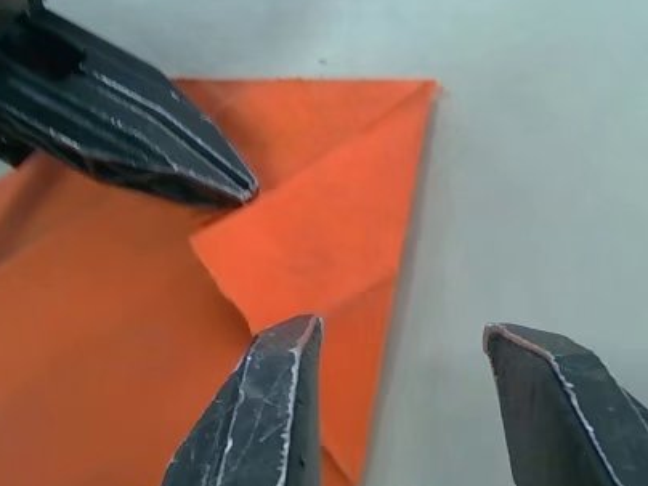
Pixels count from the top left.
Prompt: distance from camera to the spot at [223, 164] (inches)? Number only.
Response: 5.7

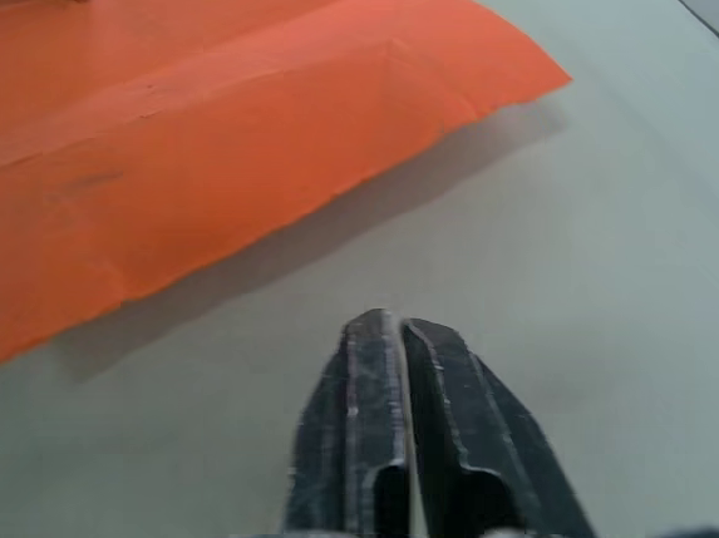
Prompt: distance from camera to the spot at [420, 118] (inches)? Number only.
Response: 5.3

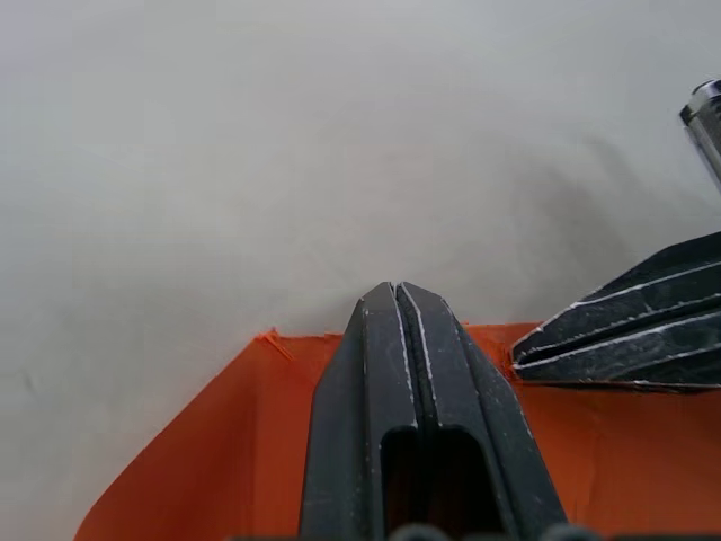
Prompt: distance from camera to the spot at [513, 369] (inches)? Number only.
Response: 3.9

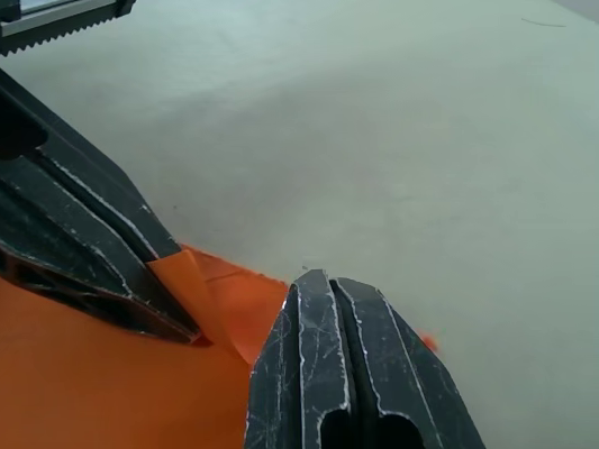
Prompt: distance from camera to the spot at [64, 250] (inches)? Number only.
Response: 3.8

